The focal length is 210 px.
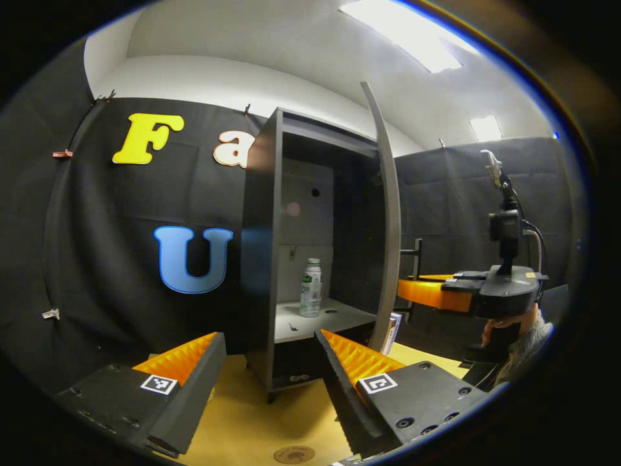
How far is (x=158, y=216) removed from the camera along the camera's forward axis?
2.094 feet

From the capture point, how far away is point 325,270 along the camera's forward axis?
32.67 inches

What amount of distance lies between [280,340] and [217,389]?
1.293 ft

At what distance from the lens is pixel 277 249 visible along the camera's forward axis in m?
0.41

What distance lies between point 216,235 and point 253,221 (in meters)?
0.32

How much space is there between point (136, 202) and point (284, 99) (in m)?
1.19

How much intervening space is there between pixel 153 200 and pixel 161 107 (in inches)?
22.64

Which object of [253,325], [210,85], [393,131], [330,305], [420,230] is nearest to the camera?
[253,325]

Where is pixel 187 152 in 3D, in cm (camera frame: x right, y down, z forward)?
(-51.4, -41.1, 72.4)

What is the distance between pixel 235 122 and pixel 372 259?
0.97m

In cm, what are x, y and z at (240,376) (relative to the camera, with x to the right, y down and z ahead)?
(-22.6, 62.1, 57.4)

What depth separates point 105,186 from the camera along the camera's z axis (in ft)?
1.60

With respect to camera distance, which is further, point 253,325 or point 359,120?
point 359,120

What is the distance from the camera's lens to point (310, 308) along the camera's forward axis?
23.93 inches

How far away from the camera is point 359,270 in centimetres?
70.9

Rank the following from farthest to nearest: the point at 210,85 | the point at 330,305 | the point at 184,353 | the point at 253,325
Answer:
1. the point at 210,85
2. the point at 330,305
3. the point at 253,325
4. the point at 184,353

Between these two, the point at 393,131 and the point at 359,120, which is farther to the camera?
the point at 393,131

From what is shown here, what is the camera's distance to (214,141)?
807mm

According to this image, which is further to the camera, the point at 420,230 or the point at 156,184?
the point at 420,230

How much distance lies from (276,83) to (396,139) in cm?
145.9

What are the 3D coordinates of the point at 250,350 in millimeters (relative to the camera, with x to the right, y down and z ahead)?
(-172, 431, 546)

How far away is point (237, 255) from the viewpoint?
83.1 centimetres

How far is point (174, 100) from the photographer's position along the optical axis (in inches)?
26.34
